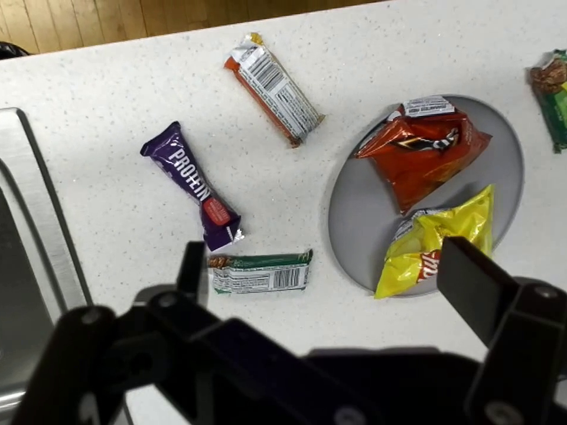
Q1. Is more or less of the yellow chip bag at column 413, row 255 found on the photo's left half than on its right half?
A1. less

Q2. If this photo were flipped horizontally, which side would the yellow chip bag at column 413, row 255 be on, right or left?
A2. left

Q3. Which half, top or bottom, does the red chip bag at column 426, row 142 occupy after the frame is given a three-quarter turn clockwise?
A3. top

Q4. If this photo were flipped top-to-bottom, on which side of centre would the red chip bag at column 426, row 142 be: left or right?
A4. right

